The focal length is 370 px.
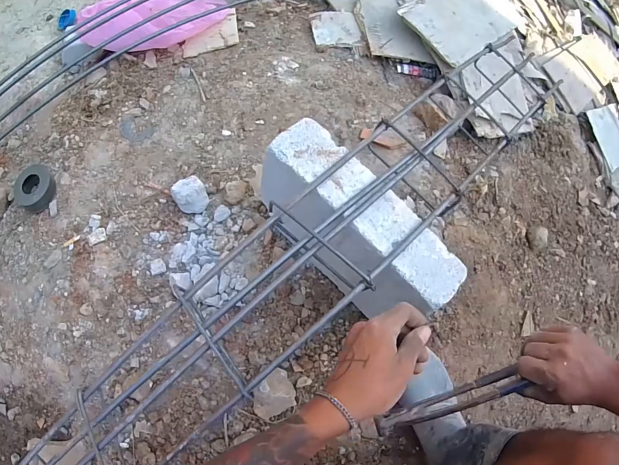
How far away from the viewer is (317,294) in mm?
589

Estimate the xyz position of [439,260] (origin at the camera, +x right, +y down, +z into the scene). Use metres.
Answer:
(0.155, 0.031, 0.419)

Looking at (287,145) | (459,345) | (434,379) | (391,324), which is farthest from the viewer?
(459,345)

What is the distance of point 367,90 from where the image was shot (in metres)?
0.708

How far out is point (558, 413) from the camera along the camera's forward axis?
0.580 metres

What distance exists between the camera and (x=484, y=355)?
0.594 meters

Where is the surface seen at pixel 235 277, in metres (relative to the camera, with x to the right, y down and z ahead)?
(-0.119, 0.069, 0.572)

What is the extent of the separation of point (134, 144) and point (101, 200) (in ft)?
0.403

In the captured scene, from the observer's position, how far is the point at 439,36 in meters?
0.702

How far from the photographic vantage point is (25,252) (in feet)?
1.708

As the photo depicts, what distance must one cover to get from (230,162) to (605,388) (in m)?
0.639

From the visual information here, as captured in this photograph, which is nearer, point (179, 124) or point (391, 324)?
point (391, 324)

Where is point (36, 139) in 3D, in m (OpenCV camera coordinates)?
(-0.568, -0.221, 0.597)

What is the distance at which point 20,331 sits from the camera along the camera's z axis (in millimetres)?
482

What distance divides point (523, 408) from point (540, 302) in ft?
0.738

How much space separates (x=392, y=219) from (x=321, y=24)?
22.03 inches

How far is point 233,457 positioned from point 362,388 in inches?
4.84

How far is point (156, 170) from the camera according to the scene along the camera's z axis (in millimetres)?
613

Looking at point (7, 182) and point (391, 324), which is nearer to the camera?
point (391, 324)

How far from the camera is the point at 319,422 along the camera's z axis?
0.846ft

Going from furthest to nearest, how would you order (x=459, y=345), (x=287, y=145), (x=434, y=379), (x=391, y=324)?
(x=459, y=345) → (x=434, y=379) → (x=287, y=145) → (x=391, y=324)

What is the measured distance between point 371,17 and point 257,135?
0.401 m
